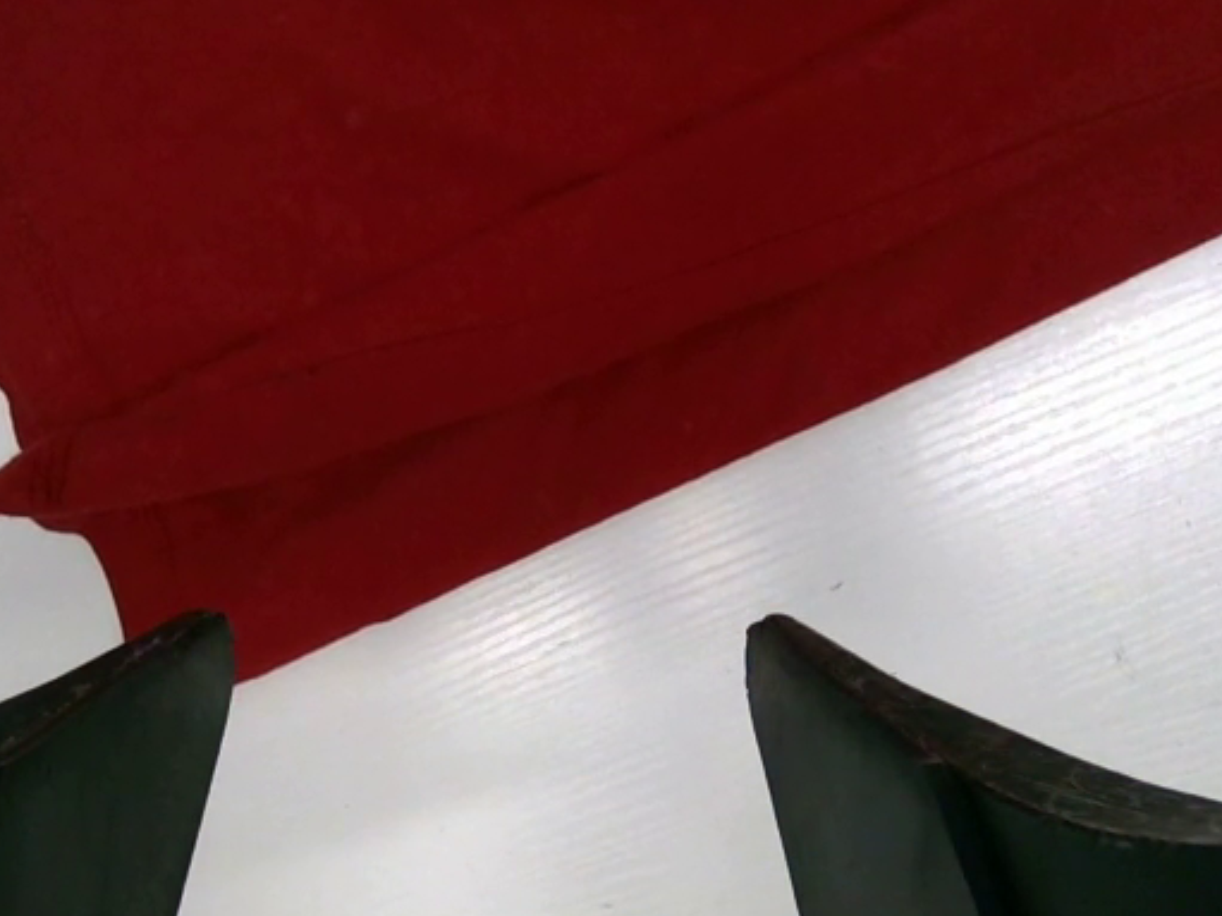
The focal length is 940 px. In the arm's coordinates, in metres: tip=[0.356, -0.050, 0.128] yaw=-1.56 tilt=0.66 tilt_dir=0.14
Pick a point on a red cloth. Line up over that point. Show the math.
Red cloth: pixel (364, 261)
Spot straight below the gripper: (542, 485)
Gap right in the image ≈ -0.046 m
Gap up in the image ≈ 0.060 m
Image right, in the arm's axes = (cos(yaw), sin(yaw)) = (cos(-1.56), sin(-1.56)) = (0.011, -1.000)
Image up, in the arm's axes = (-sin(yaw), cos(yaw)) = (1.000, 0.011)
Move = gap right × image right + gap up × image up = -0.046 × (0.011, -1.000) + 0.060 × (1.000, 0.011) = (0.059, 0.047) m
Target = tip + move = (0.356, -0.050) + (0.059, 0.047) = (0.415, -0.003) m
Distance to move = √(0.059² + 0.047²) = 0.075 m
Lined up already (within 0.02 m)? 0.075 ≥ 0.02, so no
